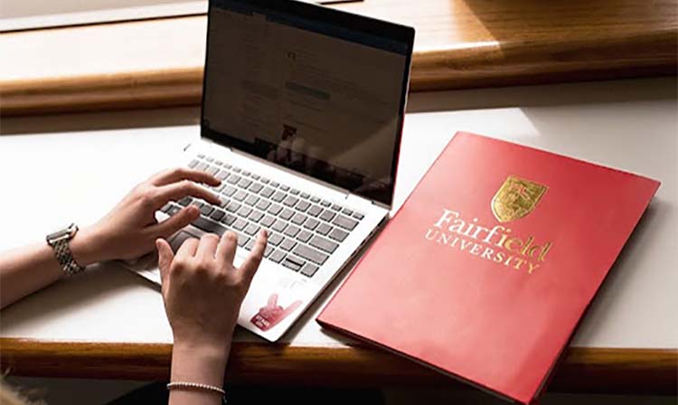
| the red booklet seen at (x=491, y=263) width | 0.25 m |
| object length the white beaded bracelet seen at (x=197, y=387) | 0.06 m |
| the red booklet seen at (x=491, y=263) distance to camera | 1.36 m |
| the white beaded bracelet seen at (x=197, y=387) depth value | 1.31 m |
| the laptop keyboard seen at (x=272, y=212) camera distance | 1.48 m |
